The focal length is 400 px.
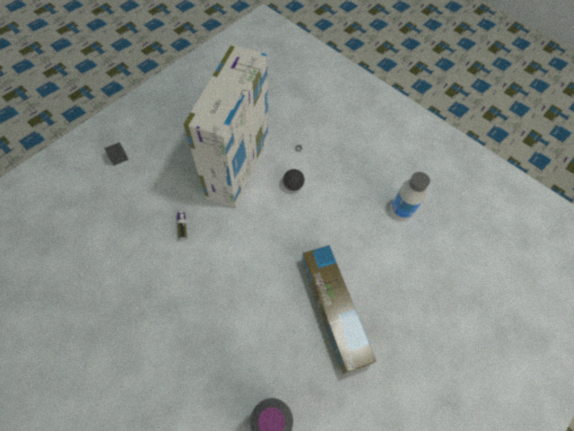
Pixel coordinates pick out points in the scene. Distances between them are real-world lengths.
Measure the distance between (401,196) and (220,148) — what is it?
30.6 cm

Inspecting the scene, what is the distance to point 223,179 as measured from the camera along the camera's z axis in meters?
0.636

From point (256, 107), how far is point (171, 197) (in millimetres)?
228

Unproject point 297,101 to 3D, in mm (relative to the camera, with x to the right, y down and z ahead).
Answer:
(22, -238, 835)

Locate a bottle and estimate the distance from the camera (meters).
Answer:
(410, 197), 0.646 meters

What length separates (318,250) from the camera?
0.644 meters

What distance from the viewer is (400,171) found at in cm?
76.3

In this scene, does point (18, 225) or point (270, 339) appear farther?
point (18, 225)

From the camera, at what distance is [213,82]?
1.887 feet

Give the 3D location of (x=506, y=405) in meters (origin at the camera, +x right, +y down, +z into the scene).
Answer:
(0.320, 0.277, 0.584)

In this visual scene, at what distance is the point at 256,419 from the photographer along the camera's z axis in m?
0.474

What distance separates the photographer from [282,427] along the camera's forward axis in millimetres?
450

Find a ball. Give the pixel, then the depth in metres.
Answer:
[293, 180], 0.704 metres

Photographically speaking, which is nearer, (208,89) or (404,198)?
(208,89)

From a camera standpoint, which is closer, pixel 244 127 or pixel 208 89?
pixel 208 89

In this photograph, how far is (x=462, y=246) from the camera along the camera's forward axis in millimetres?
697

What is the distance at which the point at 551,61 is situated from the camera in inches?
84.71

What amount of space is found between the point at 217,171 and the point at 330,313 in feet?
0.909

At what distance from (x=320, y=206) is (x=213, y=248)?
0.665 feet

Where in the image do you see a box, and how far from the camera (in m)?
[337, 310], 0.601 m
